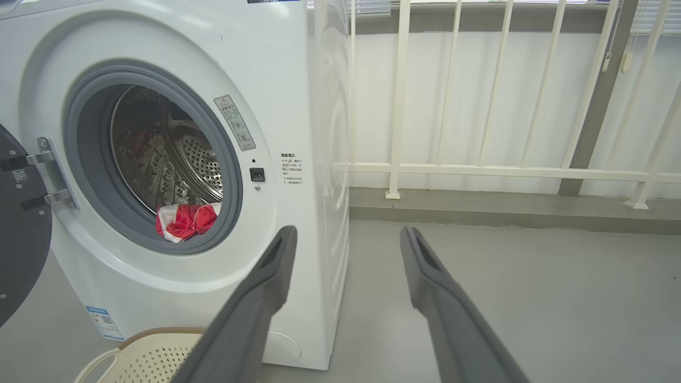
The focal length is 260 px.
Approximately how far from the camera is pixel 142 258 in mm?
526

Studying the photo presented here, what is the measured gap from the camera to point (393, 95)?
47.76 inches

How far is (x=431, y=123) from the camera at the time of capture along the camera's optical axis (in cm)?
124.6

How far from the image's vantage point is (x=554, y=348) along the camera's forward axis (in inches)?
24.46

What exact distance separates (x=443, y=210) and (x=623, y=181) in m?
0.929

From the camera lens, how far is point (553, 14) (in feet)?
3.249

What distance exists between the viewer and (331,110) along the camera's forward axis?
18.45 inches

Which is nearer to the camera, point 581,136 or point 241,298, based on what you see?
point 241,298

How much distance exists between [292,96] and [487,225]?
114.6cm

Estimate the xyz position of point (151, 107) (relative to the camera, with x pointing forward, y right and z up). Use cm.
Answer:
(70.8, -51.6, 28.6)

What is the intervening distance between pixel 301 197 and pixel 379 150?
3.284 ft

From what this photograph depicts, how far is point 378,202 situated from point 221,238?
91.4 centimetres

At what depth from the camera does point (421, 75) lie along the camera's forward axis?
118.3 cm

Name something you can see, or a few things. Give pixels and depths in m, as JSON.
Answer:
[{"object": "white washing machine", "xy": [298, 80], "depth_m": 0.329}, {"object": "cream basket", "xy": [144, 359], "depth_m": 0.533}, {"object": "white railing", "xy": [478, 170], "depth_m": 1.225}]

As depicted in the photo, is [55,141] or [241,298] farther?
[55,141]

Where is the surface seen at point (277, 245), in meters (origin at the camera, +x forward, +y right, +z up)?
(0.097, -0.023, -0.012)

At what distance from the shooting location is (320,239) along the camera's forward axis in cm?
43.1

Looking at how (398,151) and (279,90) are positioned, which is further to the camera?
(398,151)
